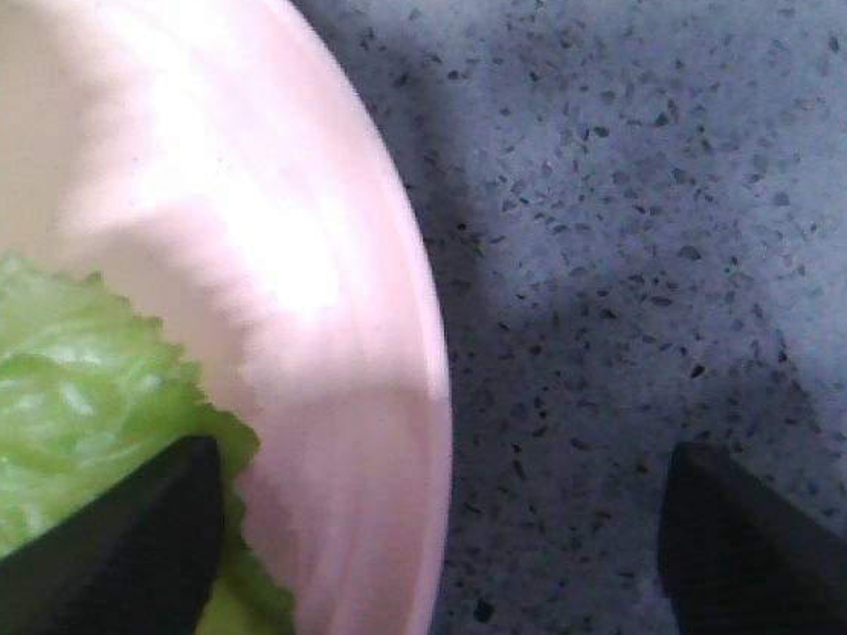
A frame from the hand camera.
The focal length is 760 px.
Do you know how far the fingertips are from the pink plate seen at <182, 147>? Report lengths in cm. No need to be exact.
8 cm
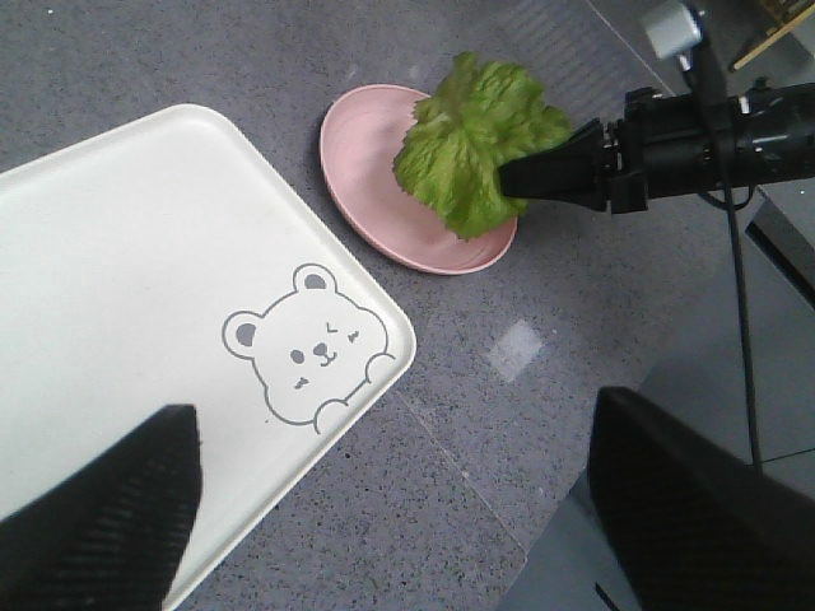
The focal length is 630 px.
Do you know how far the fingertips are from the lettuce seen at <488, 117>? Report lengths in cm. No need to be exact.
39 cm
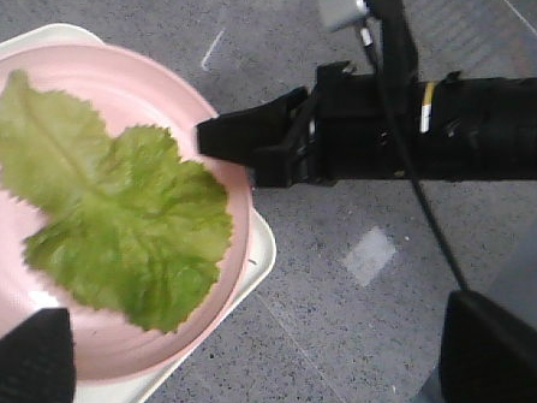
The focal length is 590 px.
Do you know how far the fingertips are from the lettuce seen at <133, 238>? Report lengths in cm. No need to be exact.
26 cm
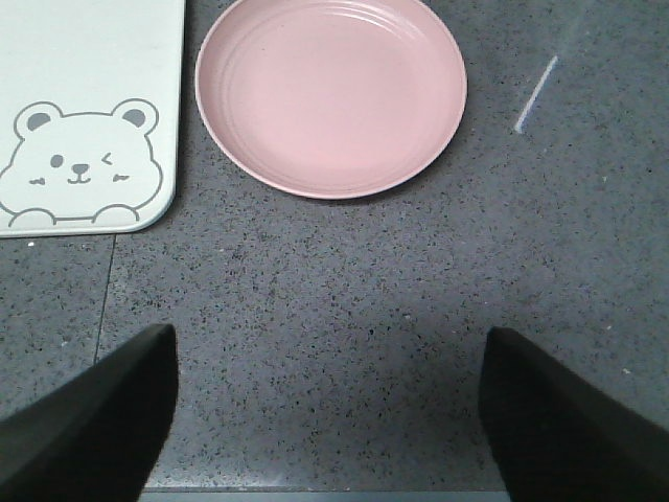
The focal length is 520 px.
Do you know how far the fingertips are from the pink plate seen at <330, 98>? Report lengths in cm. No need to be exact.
31 cm
